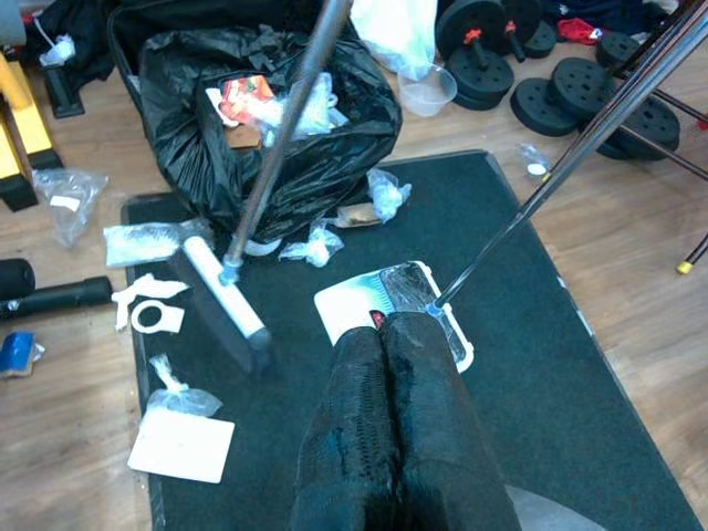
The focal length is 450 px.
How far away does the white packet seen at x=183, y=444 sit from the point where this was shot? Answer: Approximately 723 mm.
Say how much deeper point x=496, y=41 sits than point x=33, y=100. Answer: Approximately 354 mm.
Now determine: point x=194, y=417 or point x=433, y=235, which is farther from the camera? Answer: Point x=433, y=235.
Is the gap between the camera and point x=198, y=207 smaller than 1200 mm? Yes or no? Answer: Yes.
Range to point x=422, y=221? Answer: Approximately 1026 mm.
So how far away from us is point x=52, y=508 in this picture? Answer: Approximately 666 mm.
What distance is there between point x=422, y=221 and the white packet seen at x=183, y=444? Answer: Approximately 653 mm.
